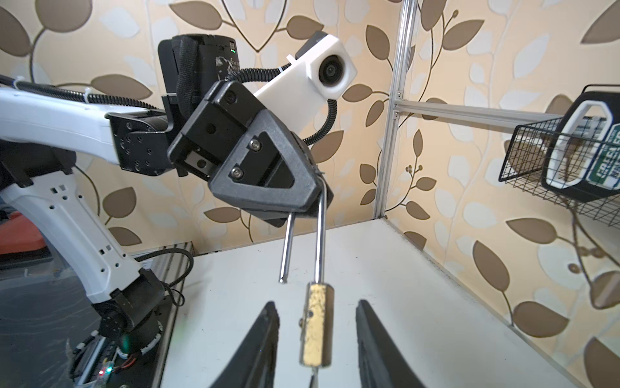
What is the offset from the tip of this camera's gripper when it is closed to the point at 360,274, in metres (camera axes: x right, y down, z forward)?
(0.124, 0.178, 0.528)

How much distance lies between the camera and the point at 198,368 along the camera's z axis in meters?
0.402

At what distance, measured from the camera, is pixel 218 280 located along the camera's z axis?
0.585 m

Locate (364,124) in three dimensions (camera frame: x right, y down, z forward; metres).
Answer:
(0.170, -0.219, 0.797)

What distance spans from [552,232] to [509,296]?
0.180m

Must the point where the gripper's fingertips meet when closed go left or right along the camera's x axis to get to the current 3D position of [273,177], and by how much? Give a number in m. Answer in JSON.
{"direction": "left", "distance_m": 0.031}

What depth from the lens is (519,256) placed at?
0.490 m

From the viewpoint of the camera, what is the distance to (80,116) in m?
0.230

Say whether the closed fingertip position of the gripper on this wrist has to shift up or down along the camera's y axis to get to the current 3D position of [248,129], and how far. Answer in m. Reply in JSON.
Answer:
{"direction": "up", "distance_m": 0.089}

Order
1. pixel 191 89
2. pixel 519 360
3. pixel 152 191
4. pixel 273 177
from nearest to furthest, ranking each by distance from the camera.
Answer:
pixel 273 177 → pixel 191 89 → pixel 519 360 → pixel 152 191

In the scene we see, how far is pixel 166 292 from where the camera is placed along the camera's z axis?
1.742 feet

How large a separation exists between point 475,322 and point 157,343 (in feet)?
2.238

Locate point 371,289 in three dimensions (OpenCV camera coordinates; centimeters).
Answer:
(14.2, 24.9, 57.7)

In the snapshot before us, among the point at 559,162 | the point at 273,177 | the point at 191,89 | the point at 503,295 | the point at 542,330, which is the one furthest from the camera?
the point at 503,295

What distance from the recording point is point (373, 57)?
72.1cm

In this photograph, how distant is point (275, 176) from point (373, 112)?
725mm

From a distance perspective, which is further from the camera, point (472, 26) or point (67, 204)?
point (472, 26)

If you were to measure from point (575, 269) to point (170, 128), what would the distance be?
69.0 cm

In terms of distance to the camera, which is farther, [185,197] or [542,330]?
[185,197]

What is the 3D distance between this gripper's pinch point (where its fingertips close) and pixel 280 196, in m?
0.056

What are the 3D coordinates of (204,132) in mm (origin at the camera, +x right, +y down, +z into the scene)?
(-75, -35, 143)

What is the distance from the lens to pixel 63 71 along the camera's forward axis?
48.2cm

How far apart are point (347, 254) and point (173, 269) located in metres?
0.508

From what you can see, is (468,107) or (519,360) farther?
(468,107)

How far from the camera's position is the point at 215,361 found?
16.30 inches

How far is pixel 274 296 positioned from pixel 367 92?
666 mm

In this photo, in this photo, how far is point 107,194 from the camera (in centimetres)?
59.4
